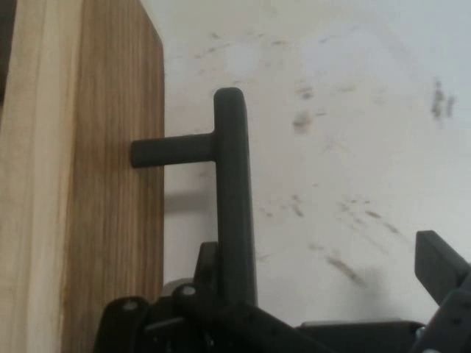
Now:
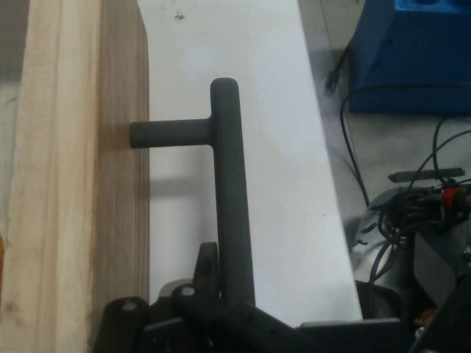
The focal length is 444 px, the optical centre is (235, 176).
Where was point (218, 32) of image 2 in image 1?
out of view
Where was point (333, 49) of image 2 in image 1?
out of view
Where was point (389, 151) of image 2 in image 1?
out of view
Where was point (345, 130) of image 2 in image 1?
out of view
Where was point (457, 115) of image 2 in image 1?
out of view
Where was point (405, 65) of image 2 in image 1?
out of view
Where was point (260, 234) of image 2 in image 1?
out of view
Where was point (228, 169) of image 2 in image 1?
moved
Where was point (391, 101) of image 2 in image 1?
out of view
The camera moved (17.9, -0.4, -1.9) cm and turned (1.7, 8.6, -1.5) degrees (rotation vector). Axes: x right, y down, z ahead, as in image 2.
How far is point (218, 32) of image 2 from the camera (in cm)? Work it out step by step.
Match in image 1: out of view, so can't triangulate
Estimated depth ≈ 32.3 cm
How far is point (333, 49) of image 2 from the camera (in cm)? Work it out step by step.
Match in image 1: out of view, so can't triangulate
Estimated depth ≈ 108.5 cm
